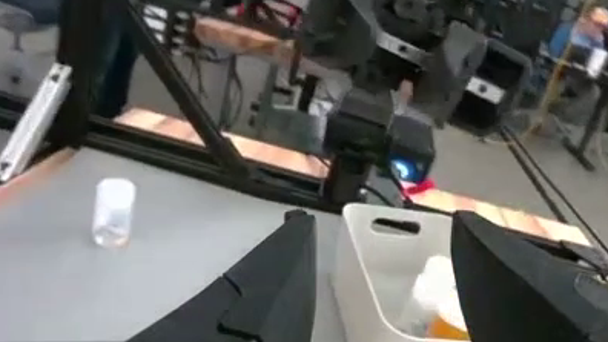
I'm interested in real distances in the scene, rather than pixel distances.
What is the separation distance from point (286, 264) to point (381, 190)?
607 mm

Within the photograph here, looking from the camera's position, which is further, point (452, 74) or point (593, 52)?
point (593, 52)

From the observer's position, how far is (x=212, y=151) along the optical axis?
633 millimetres

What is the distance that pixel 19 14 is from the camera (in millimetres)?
2640

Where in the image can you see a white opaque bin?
[389, 302]

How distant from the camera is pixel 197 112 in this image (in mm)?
618

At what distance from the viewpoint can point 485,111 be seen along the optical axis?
12.78 inches

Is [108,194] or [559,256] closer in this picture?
[108,194]

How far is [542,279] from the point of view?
2.78 inches

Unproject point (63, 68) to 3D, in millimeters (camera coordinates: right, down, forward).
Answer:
(-284, -123, 614)

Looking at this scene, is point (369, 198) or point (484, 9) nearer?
point (484, 9)

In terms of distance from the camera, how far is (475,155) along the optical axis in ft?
11.902

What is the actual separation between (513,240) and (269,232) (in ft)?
1.648

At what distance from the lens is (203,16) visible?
1710 millimetres

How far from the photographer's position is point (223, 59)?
69.06 inches

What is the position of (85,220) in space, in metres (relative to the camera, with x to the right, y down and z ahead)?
(-0.219, 0.049, 0.525)

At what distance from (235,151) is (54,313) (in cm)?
28.9

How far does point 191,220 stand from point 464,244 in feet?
1.640
